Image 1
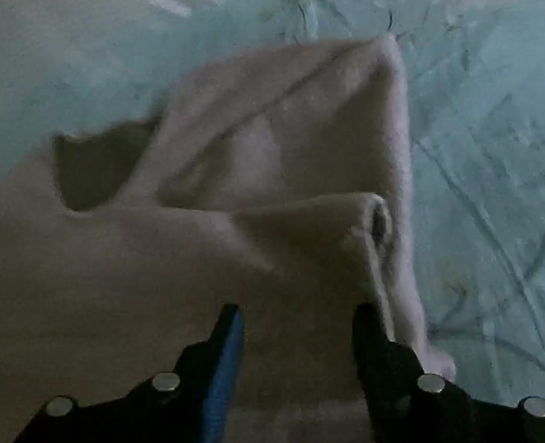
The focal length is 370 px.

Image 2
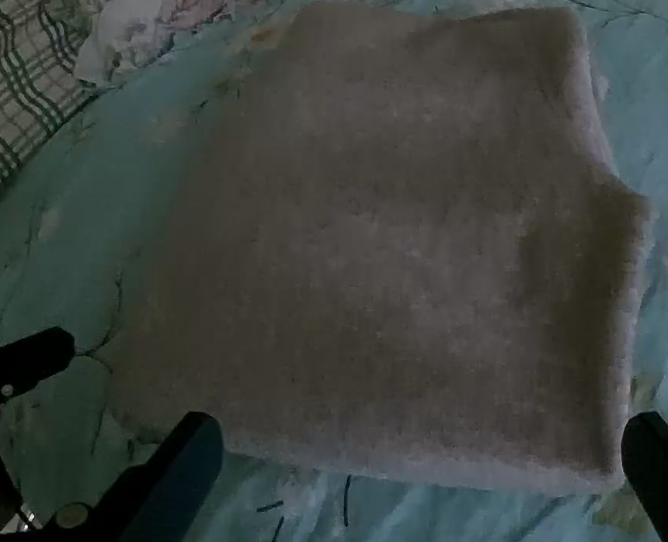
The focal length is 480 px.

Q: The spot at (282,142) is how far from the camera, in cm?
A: 23.4 cm
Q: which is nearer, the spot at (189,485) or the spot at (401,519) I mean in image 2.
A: The spot at (189,485)
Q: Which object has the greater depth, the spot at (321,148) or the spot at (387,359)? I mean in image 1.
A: The spot at (321,148)
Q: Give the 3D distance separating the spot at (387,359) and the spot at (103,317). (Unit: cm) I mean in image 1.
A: 14.5 cm
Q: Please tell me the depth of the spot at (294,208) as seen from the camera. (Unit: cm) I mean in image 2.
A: 21.1 cm
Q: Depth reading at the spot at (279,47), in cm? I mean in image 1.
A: 24.3 cm
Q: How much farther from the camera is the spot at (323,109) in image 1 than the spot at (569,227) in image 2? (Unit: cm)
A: 4.4 cm
